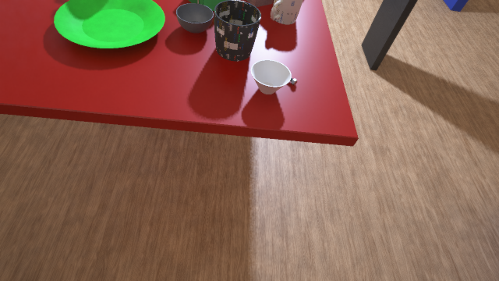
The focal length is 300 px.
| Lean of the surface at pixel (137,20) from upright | 89 deg |
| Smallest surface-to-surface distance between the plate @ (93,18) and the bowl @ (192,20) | 28 mm |
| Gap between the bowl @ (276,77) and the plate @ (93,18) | 233 mm |
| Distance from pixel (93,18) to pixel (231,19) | 320 mm |
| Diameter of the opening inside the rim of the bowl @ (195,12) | 84 mm |
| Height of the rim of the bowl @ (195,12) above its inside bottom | 37 mm |
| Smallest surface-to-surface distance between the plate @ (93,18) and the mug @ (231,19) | 121 mm |
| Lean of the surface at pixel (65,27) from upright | 65 deg |
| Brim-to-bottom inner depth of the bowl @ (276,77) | 41 mm |
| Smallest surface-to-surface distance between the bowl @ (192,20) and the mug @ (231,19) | 31 mm |
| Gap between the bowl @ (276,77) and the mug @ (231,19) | 55 mm |
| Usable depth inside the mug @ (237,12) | 92 mm |
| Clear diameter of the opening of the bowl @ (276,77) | 79 mm |
